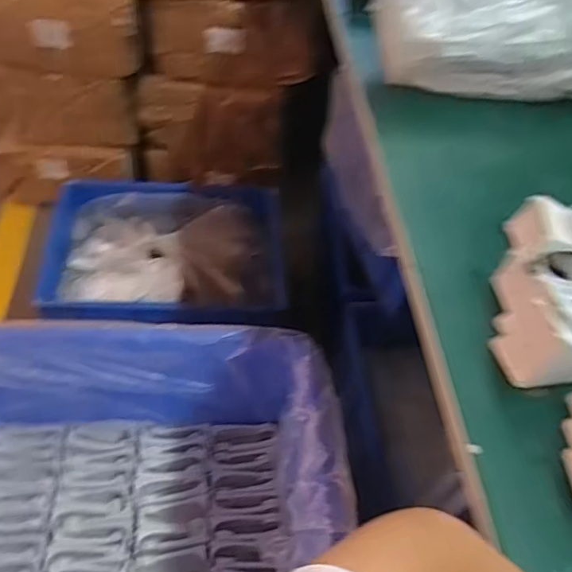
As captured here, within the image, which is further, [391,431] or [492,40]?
[391,431]

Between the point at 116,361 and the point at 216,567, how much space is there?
1.100 feet

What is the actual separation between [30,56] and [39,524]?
112.8 centimetres

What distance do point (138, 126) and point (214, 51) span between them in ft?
0.993

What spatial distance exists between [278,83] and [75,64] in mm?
521

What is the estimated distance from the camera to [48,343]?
2.247 ft

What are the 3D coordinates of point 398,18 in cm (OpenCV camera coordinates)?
(11.7, -28.3, 62.9)

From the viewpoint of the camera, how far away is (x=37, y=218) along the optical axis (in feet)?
5.123

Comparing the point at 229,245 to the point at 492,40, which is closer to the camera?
the point at 492,40

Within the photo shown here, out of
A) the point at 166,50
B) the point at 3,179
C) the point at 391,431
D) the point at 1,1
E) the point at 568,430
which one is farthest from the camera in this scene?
the point at 3,179

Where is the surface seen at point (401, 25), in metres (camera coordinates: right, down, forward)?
(0.120, -0.275, 0.625)

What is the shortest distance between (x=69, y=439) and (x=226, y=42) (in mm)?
1030

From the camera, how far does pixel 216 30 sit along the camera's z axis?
1377mm

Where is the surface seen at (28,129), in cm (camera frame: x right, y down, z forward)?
(-72.1, -43.3, 149.7)

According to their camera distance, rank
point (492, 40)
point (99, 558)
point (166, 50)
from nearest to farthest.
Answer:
point (492, 40) → point (99, 558) → point (166, 50)

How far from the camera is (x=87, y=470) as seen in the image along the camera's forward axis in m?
0.820

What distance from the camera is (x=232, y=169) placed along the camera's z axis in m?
1.612

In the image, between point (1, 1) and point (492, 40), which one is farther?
point (1, 1)

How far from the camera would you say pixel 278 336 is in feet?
2.458

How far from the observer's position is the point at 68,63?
138.8cm

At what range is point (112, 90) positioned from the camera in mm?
1464

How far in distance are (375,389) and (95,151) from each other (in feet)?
3.499

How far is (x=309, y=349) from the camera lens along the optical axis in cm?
74.4
